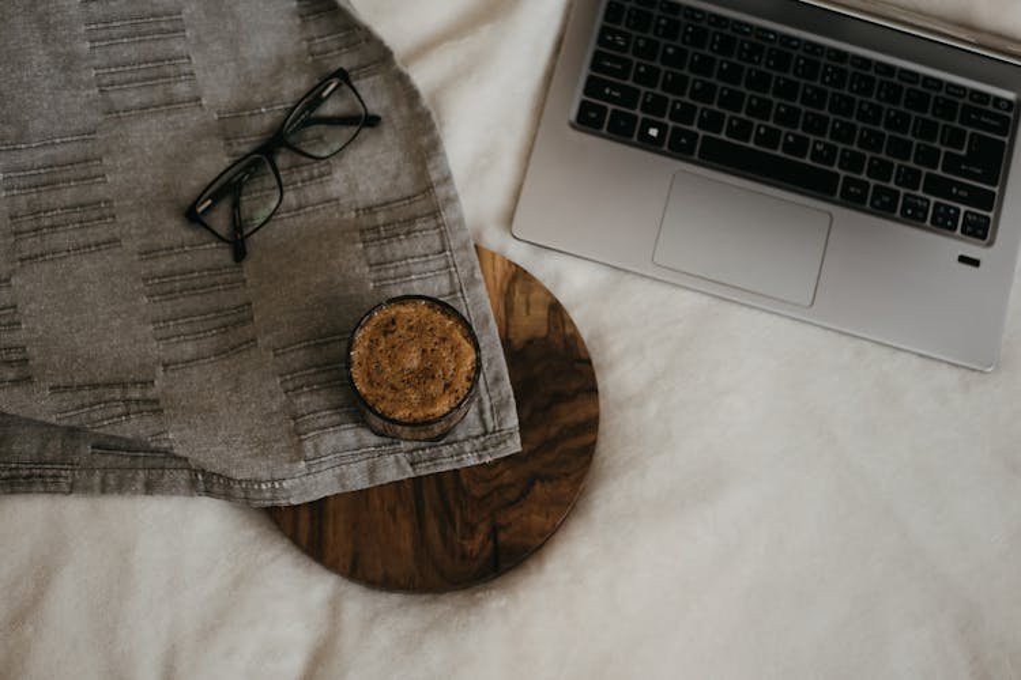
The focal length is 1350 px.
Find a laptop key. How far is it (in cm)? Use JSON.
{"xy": [768, 166], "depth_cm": 91.9}
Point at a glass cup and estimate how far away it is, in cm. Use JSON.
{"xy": [414, 367], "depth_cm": 80.1}
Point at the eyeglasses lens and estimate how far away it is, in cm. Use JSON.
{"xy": [241, 196], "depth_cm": 86.5}
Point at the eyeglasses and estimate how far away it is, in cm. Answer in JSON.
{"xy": [260, 170], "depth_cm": 87.0}
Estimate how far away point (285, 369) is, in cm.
84.5
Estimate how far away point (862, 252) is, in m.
0.913
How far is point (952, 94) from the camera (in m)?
0.928
